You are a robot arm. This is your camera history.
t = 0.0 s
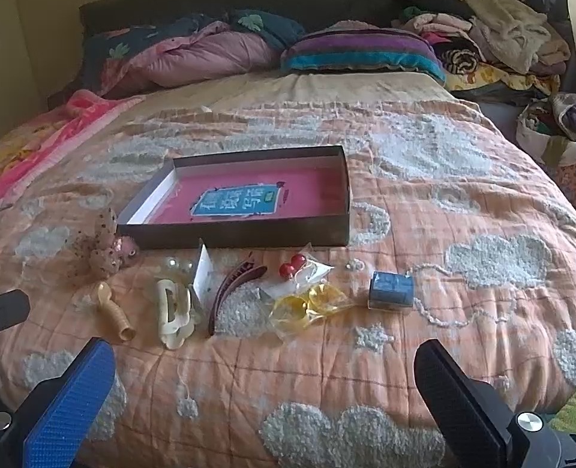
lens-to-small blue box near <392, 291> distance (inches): 13.0
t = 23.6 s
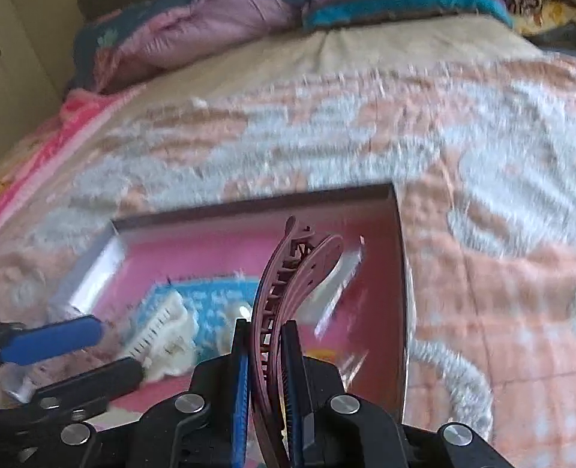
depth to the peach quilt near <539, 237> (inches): 9.4
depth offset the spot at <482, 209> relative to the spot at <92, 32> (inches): -33.7
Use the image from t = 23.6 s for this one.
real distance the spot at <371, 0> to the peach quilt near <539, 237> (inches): 36.7
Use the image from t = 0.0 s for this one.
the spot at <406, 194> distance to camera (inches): 19.8
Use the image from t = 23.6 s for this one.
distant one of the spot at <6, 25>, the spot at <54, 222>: spot at <6, 25>
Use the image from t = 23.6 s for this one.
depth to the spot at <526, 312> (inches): 7.8
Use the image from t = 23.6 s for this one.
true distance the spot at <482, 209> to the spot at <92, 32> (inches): 58.2
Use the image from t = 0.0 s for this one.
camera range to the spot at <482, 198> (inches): 18.7
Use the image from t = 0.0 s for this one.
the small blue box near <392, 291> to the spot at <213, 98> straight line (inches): 40.9
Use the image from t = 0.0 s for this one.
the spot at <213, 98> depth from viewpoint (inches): 45.9
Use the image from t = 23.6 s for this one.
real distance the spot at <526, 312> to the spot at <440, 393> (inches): 3.2
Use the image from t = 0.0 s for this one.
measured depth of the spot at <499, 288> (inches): 13.5
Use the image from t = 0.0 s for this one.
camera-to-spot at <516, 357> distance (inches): 10.9
